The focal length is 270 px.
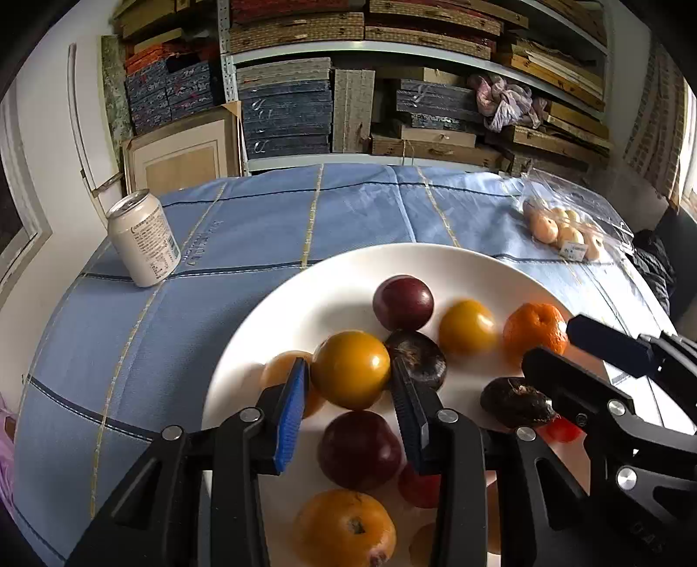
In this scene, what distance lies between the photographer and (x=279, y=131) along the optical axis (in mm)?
970

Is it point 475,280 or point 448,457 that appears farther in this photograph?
point 475,280

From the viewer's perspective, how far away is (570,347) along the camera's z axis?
0.146 m

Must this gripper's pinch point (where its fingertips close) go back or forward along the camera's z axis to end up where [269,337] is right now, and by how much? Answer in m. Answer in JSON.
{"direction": "forward", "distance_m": 0.028}

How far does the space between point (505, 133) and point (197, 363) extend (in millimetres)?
1280

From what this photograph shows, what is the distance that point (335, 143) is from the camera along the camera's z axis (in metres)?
1.035

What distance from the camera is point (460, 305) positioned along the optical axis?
153 mm

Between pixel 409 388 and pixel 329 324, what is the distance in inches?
3.82

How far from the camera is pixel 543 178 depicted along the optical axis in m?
0.279

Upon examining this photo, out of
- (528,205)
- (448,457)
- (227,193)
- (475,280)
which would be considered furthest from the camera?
(227,193)

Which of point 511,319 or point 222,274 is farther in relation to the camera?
point 222,274

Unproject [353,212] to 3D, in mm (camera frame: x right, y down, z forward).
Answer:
(5, -100, 309)

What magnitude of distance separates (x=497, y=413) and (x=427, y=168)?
0.395 metres

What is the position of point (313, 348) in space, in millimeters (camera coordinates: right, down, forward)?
(-24, 34, 173)

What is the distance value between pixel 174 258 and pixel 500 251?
0.352m

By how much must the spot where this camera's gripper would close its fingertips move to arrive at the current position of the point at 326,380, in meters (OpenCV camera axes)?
(-0.010, 0.000, -0.022)

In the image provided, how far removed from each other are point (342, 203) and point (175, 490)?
1.075 feet

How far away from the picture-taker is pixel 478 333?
0.147 metres

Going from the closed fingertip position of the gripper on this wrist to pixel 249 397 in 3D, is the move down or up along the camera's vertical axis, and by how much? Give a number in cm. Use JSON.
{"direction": "down", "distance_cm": 2.2}

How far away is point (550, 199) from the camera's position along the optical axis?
0.902ft

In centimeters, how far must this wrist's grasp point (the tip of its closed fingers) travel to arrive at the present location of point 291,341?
5.3

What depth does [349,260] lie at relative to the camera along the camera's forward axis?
19.6cm

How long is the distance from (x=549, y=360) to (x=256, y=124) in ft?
4.077

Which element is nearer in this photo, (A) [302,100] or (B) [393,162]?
(A) [302,100]

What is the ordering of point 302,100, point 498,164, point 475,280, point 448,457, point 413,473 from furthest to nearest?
point 498,164 → point 302,100 → point 475,280 → point 413,473 → point 448,457

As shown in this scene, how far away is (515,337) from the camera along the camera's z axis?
0.478 ft

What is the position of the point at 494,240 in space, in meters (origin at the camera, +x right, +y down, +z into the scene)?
(0.167, -0.065, 0.274)
